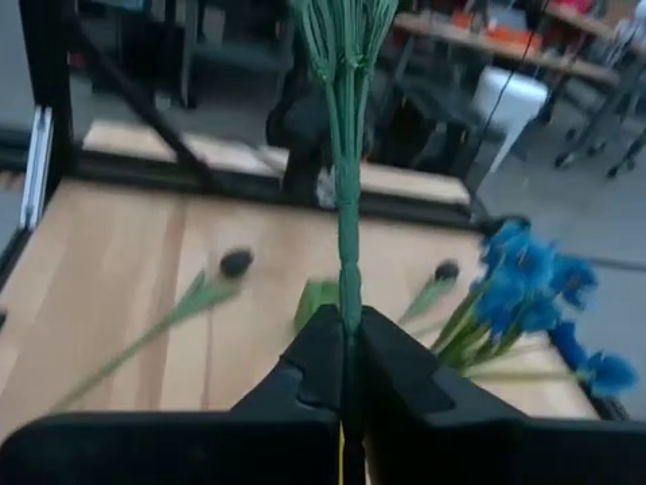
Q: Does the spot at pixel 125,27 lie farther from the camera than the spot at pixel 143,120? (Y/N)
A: Y.
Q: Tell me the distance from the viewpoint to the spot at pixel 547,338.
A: 645 millimeters.
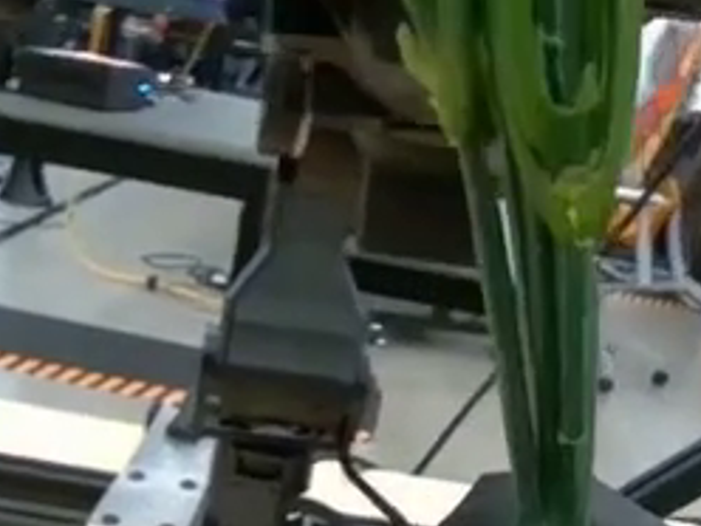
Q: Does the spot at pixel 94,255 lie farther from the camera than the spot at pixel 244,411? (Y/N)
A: Y.
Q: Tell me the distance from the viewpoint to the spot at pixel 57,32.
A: 1159 millimeters.
